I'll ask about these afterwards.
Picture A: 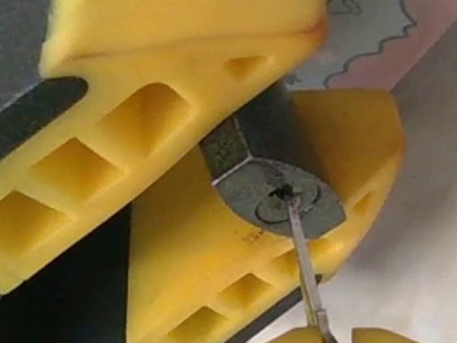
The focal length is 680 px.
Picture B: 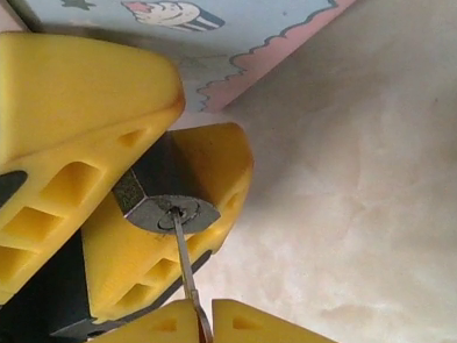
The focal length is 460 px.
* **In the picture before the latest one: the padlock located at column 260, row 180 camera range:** 10.9 cm
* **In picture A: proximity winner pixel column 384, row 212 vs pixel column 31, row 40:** pixel column 31, row 40
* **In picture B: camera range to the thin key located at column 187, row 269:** 10.4 cm
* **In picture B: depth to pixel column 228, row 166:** 12.0 cm
